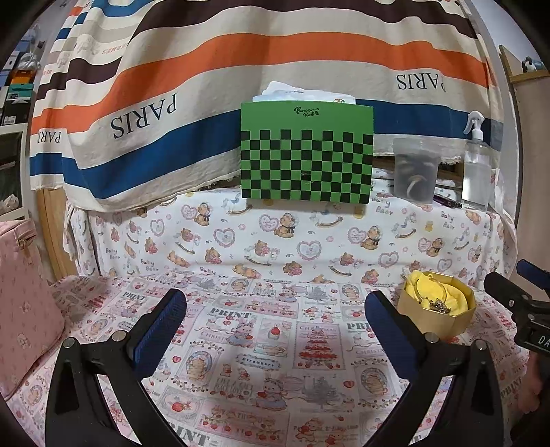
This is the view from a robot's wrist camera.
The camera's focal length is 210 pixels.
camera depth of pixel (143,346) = 6 centimetres
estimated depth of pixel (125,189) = 29 centimetres
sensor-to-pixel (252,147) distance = 26 centimetres
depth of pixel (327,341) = 21 centimetres
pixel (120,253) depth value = 38 centimetres
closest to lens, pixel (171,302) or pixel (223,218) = pixel (171,302)
